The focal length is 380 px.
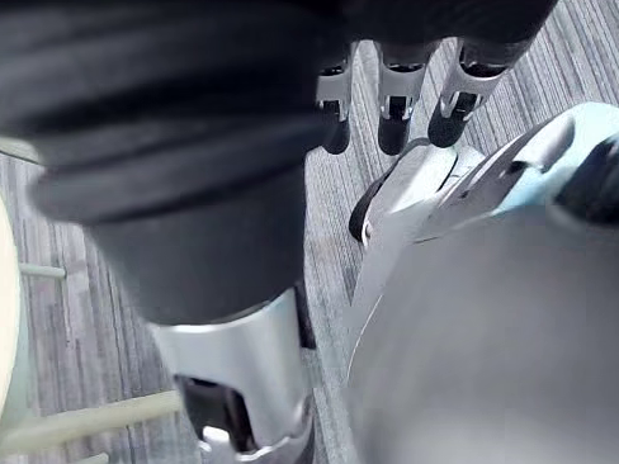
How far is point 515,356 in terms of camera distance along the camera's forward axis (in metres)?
0.082

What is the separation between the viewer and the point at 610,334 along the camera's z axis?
0.069 metres

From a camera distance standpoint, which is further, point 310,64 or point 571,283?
point 571,283

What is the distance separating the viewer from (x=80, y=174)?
0.156 feet

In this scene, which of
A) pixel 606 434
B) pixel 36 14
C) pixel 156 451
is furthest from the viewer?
pixel 156 451

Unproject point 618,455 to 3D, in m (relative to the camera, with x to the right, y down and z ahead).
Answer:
(0.051, 0.037, 0.059)

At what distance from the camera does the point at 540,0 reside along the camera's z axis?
0.065 metres

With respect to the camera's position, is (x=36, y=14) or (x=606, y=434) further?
(x=606, y=434)

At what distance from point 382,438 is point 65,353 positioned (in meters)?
0.905

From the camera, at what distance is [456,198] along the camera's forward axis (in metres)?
0.150

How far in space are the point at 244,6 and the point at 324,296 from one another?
24.45 inches

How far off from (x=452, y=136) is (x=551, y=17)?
570mm

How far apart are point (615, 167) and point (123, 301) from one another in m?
0.838

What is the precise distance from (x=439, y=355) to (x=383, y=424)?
0.96 inches

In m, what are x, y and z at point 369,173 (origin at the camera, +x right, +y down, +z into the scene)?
(0.104, -0.100, 0.648)

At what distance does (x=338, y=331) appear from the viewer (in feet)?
2.070

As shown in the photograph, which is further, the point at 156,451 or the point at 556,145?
the point at 156,451

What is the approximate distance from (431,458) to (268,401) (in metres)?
0.047

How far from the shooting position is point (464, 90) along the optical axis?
0.428ft

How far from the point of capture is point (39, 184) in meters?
0.051

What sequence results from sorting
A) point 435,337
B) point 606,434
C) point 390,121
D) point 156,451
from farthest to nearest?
point 156,451 → point 390,121 → point 435,337 → point 606,434

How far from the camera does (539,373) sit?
7.6 centimetres

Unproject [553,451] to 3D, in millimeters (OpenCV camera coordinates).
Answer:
(45, 40, 67)
